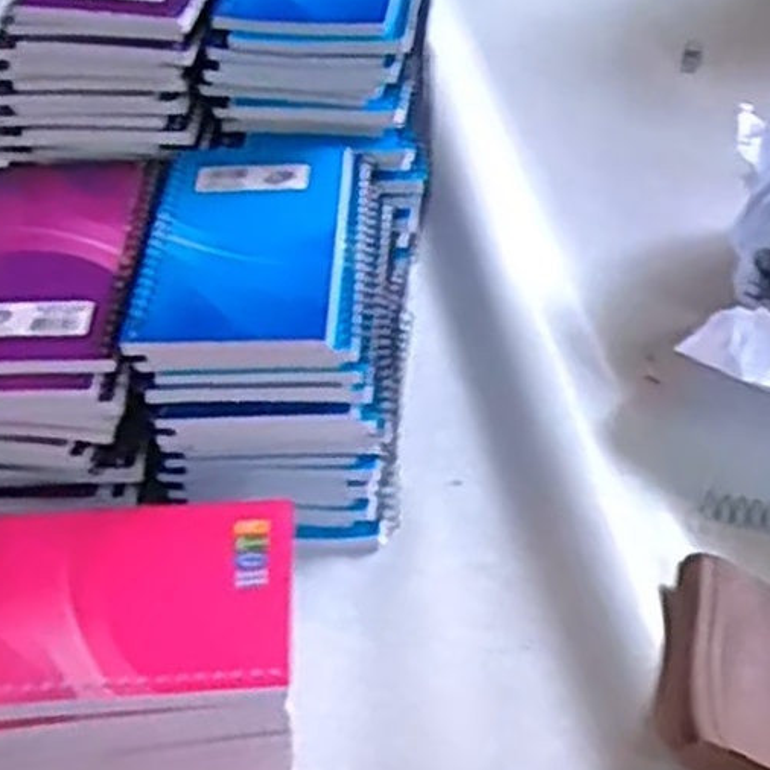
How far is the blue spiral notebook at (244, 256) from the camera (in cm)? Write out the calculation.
Edges: (141, 259), (365, 259)
True span: about 9.7 cm
Span in pixels = 365 - 141 = 224 px
Focal length: about 1190 px
Distance = focal length * true span / span in pixels = 1190 * 9.7 / 224 = 51.5 cm
